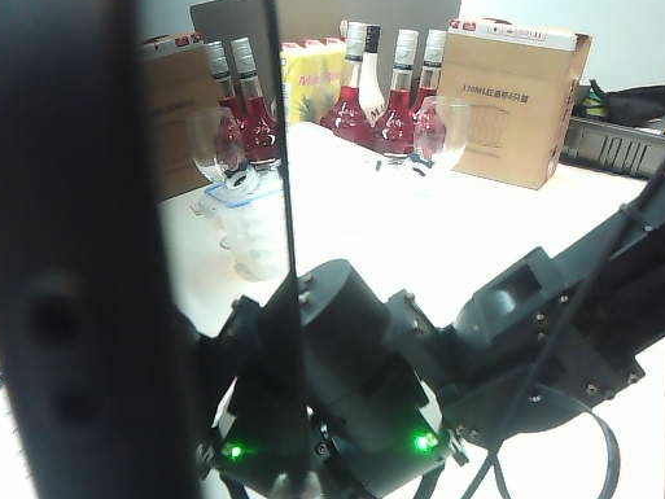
What's the 3D distance the spot at pixel (401, 185) to the spot at pixel (381, 92)?
35.8cm.
the depth at the spot at pixel (322, 410)?
26.8cm.
Could you tell me how far apart the spot at pixel (659, 116) and the spot at pixel (533, 475) really are?
134.7cm.
